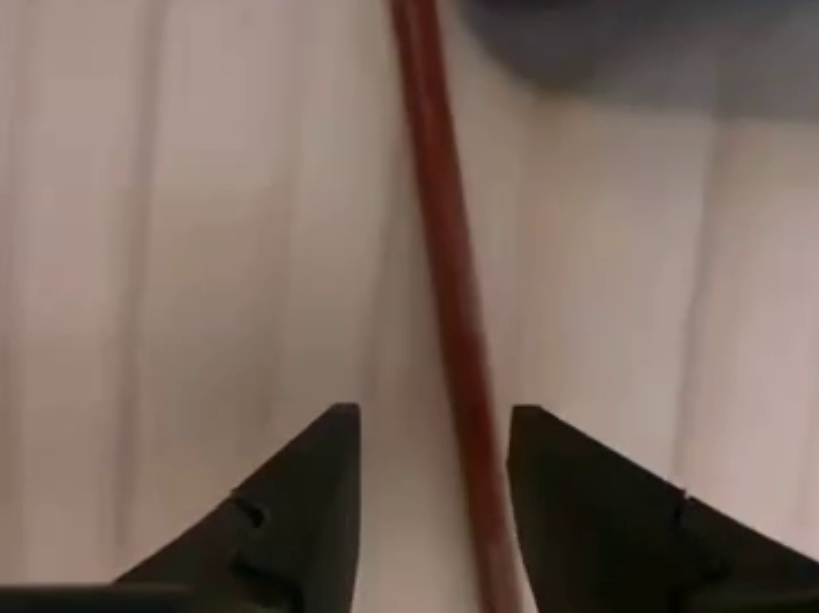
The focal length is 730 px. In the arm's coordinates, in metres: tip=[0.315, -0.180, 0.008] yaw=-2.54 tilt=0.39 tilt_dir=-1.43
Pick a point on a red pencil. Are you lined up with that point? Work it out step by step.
Red pencil: pixel (438, 191)
Where the gripper would land: (418, 417)
Gap right in the picture ≈ 0.003 m
Gap up in the picture ≈ 0.038 m
Picture right, in the arm's axes = (cos(yaw), sin(yaw)) = (cos(-2.54), sin(-2.54)) = (-0.824, -0.566)
Picture up, in the arm's axes = (-sin(yaw), cos(yaw)) = (0.566, -0.824)
Move = gap right × picture right + gap up × picture up = 0.003 × (-0.824, -0.566) + 0.038 × (0.566, -0.824) = (0.019, -0.033) m
Target = tip + move = (0.315, -0.180) + (0.019, -0.033) = (0.334, -0.213) m
Distance to move = √(0.019² + (-0.033)²) = 0.038 m
Lined up (within 0.02 m)? 0.038 ≥ 0.02, so no
